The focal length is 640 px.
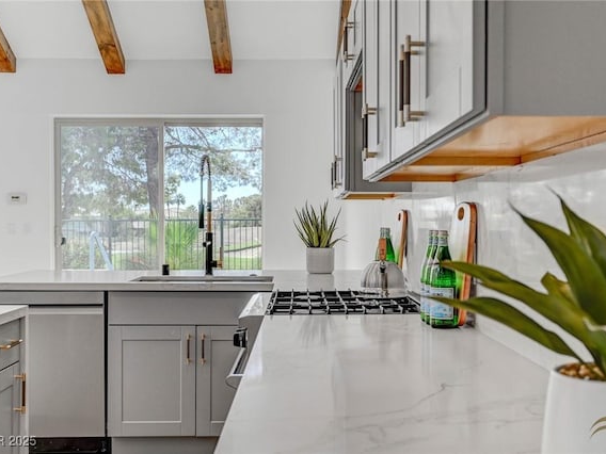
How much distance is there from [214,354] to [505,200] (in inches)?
79.7

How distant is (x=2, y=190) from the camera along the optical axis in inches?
219

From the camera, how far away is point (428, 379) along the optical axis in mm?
1142

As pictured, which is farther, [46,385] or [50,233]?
[50,233]

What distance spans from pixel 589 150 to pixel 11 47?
5449mm

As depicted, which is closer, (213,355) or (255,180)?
(213,355)

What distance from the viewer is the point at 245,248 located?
225 inches

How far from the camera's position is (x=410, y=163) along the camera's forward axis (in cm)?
135

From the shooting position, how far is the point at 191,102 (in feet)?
18.1

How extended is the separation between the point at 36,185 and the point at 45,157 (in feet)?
0.85

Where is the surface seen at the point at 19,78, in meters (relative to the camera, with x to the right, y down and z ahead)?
(-2.44, -1.28, 5.54)

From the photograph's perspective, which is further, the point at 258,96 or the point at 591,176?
the point at 258,96

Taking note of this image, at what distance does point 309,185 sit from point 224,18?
5.09 ft

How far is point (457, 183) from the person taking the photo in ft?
6.17

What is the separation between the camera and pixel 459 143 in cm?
106

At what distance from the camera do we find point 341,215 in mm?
5579

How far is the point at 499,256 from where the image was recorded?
1490 millimetres

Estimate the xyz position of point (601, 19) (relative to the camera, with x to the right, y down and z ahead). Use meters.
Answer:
(0.37, -0.26, 0.78)

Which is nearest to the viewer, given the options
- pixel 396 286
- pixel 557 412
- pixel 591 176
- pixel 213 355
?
pixel 557 412

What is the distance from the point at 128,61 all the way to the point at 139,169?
93 centimetres

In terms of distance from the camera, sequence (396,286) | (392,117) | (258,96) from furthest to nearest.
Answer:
(258,96), (396,286), (392,117)

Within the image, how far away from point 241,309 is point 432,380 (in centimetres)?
209

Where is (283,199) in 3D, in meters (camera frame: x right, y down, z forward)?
(-0.17, -0.24, 5.55)
